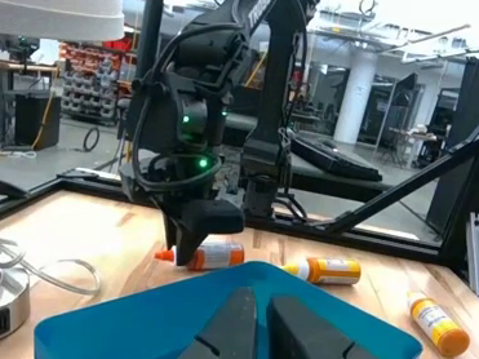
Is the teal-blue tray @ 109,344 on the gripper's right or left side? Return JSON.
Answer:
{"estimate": "left"}
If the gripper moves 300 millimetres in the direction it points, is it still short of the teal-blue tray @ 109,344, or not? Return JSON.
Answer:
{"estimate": false}
